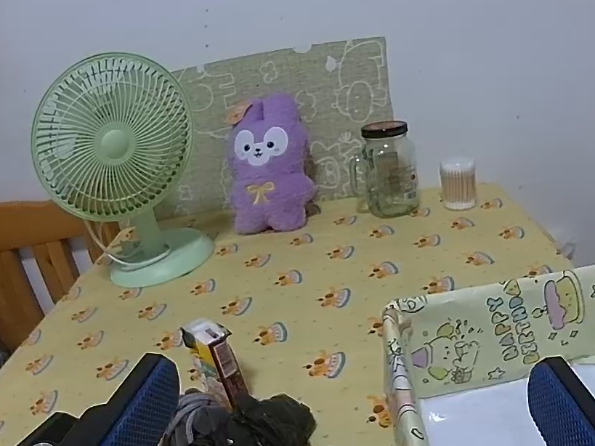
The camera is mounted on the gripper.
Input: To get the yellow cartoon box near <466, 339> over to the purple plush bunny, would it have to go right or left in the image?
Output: left
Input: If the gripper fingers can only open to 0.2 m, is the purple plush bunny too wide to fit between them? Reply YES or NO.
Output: NO
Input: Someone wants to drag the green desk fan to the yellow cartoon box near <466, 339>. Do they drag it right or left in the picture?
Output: right
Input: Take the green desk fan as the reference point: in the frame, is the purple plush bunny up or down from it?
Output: down
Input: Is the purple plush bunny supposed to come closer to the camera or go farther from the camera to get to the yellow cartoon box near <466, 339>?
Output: closer
